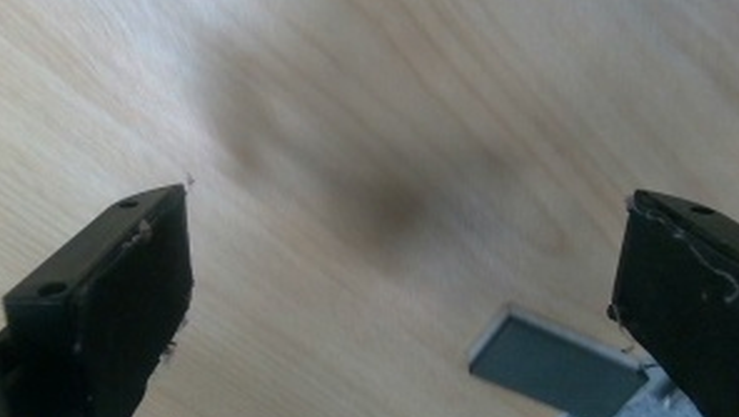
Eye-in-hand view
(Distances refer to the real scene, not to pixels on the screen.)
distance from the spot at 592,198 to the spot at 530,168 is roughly 0.017 m
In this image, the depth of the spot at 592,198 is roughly 0.130 m.
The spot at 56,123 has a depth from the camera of 0.119 m.
